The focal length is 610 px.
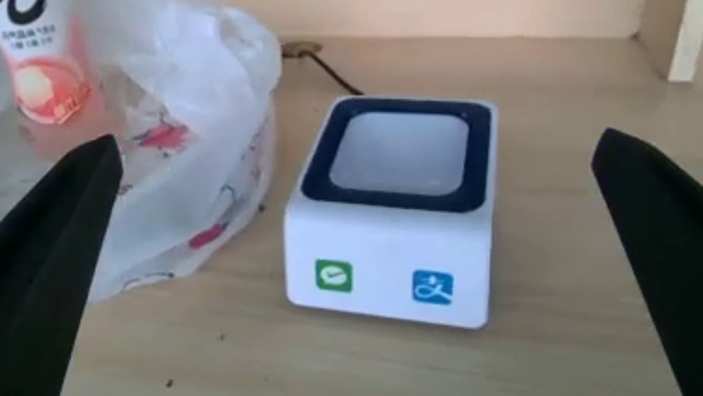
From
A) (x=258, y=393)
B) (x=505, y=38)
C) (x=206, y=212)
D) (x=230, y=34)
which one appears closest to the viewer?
(x=258, y=393)

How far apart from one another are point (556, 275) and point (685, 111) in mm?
229

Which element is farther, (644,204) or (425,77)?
(425,77)

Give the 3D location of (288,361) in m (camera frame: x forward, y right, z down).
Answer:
(0.293, -0.030, 0.078)

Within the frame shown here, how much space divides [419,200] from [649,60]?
0.366 meters

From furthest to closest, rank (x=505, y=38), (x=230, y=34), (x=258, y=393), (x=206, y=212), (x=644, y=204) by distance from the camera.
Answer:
(x=505, y=38) > (x=230, y=34) > (x=206, y=212) > (x=258, y=393) > (x=644, y=204)

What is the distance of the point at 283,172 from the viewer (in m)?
0.428

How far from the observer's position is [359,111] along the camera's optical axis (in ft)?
1.160

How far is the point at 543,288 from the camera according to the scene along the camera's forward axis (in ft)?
1.067

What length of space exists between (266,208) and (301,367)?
5.04 inches

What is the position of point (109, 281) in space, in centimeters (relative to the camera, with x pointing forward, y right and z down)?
(31.4, -12.6, 4.4)

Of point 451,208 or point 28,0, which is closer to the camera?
point 451,208

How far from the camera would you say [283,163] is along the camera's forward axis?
0.439 metres

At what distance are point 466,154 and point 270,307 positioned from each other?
0.128 m

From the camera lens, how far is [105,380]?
0.287 meters

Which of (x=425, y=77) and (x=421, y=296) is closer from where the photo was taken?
(x=421, y=296)

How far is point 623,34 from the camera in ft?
1.968

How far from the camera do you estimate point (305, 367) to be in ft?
0.953

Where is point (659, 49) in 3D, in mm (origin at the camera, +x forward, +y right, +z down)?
(539, 264, -128)

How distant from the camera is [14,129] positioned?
19.07 inches

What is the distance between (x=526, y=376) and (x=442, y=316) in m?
0.045

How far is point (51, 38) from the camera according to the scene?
40.5cm

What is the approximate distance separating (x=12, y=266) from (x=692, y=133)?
1.542ft
